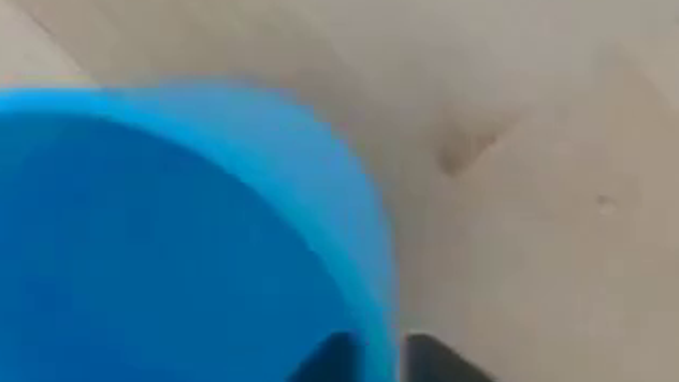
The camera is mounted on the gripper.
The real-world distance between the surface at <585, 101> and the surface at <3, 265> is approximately 12.1 cm.
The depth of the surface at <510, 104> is 15.5 cm.
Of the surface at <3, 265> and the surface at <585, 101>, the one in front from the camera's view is the surface at <3, 265>.
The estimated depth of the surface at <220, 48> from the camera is 16.0 cm.
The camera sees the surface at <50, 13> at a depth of 16.3 cm.
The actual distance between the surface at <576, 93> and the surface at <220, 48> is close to 7.9 cm.
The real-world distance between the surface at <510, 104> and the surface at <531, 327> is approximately 5.2 cm.
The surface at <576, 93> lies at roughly 15.3 cm from the camera.
